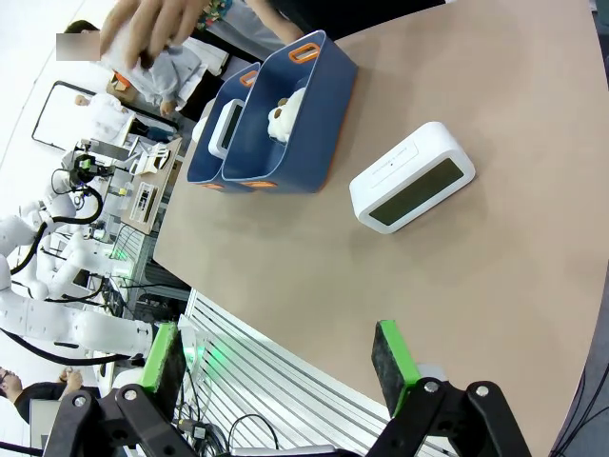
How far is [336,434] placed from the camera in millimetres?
559

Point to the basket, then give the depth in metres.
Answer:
(205, 165), 0.799 metres

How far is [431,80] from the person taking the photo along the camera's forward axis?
0.435 metres

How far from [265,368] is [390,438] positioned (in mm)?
751

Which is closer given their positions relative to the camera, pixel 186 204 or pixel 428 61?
pixel 428 61

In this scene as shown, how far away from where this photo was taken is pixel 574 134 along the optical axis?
0.270m

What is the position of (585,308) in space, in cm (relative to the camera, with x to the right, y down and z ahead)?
(25.1, 6.6, 23.1)

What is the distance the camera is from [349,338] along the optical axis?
1.396 feet

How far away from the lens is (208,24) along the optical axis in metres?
1.738

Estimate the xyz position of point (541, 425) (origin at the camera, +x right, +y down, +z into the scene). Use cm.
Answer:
(21.6, 17.3, 22.6)

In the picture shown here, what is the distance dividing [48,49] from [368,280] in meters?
4.737

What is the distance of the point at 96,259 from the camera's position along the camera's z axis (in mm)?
1934

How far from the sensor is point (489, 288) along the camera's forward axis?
311 mm

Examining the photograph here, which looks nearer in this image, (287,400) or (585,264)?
(585,264)

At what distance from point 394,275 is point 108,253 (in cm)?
271.9

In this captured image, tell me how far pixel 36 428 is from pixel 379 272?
134.4 centimetres

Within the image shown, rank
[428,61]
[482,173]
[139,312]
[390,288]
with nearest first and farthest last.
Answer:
1. [482,173]
2. [390,288]
3. [428,61]
4. [139,312]

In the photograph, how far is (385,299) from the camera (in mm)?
403

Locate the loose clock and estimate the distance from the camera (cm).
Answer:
(411,176), 33.6 cm
